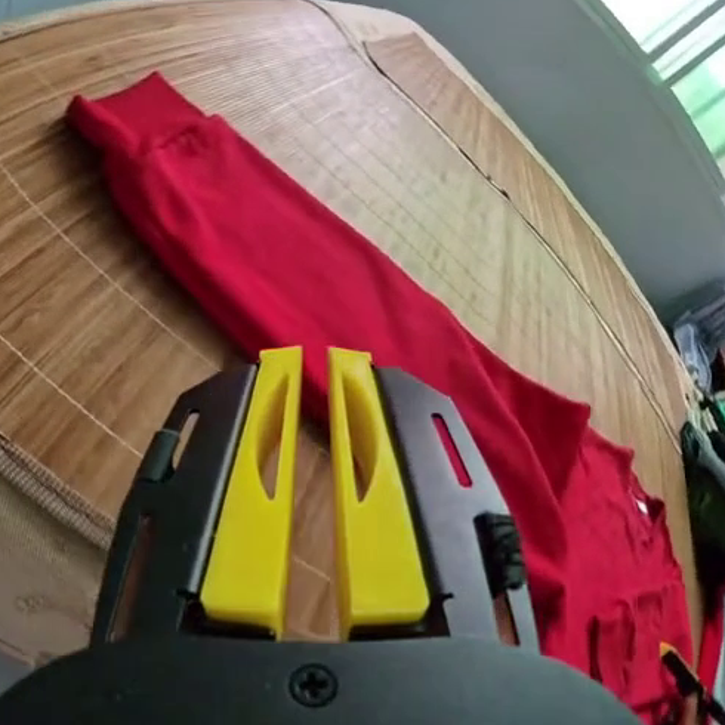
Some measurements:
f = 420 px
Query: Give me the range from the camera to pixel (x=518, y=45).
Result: 148.9 cm
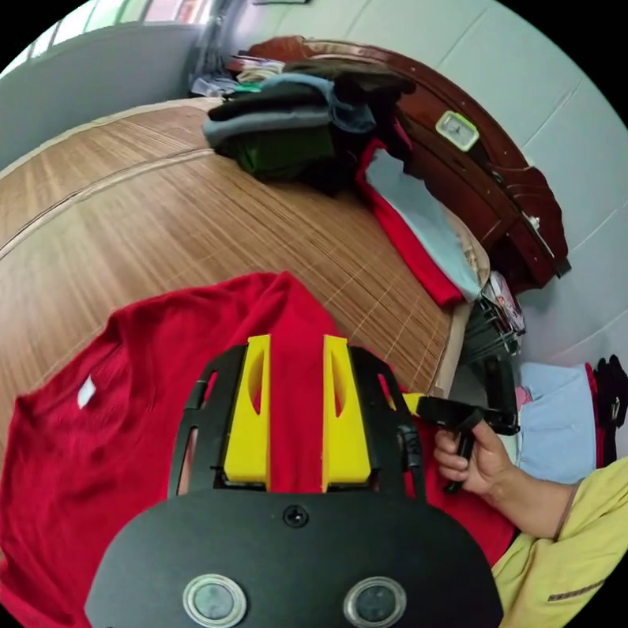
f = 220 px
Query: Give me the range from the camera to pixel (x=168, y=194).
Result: 35.5 cm
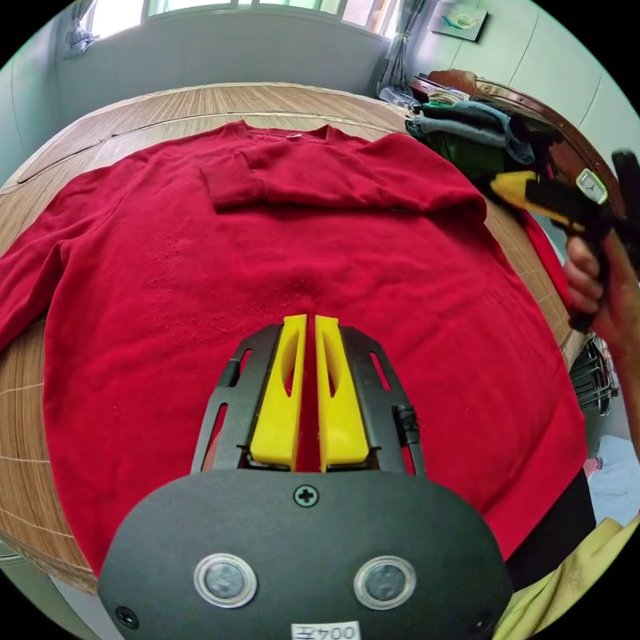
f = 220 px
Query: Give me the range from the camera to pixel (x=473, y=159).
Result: 50.2 cm
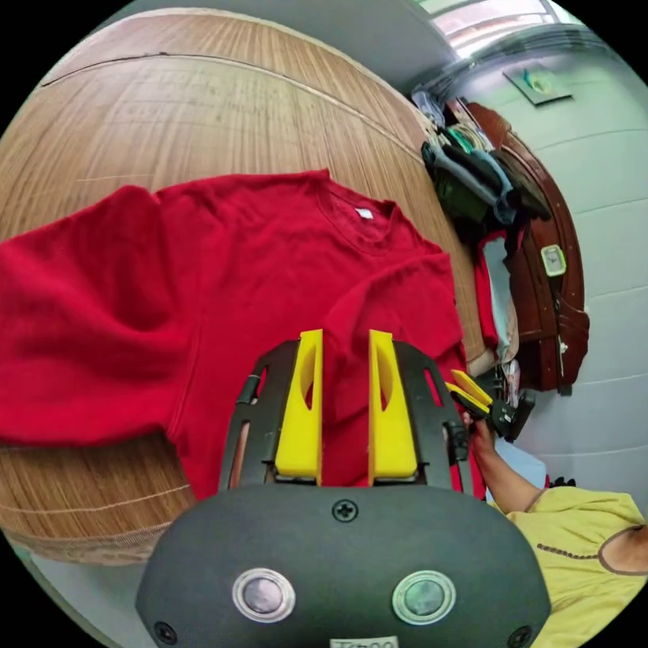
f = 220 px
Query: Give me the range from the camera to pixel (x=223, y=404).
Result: 19.6 cm
